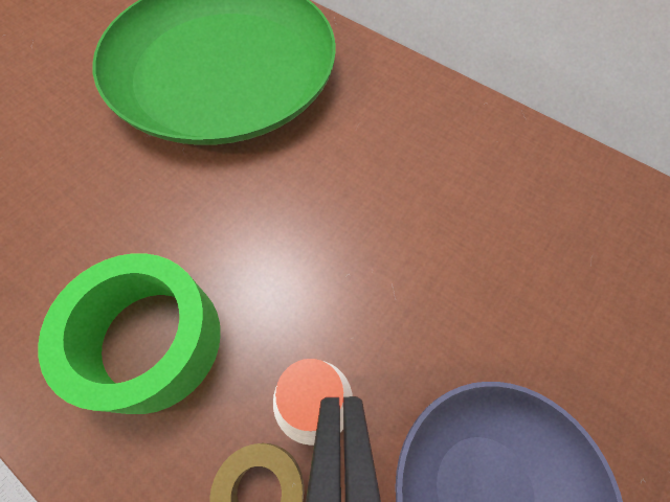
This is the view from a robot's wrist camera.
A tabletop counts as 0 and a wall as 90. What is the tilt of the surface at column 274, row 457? 0°
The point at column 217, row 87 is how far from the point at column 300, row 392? 36.4 centimetres
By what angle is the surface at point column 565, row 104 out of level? 90°
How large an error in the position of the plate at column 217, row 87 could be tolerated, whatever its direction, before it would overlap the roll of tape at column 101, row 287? 12.3 centimetres
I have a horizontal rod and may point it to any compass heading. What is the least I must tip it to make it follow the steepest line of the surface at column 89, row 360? 90°
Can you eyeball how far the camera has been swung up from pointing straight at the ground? 26°
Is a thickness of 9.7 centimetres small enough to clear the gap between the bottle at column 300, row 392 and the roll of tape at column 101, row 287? no
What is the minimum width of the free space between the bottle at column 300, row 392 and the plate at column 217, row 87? 22.4 centimetres
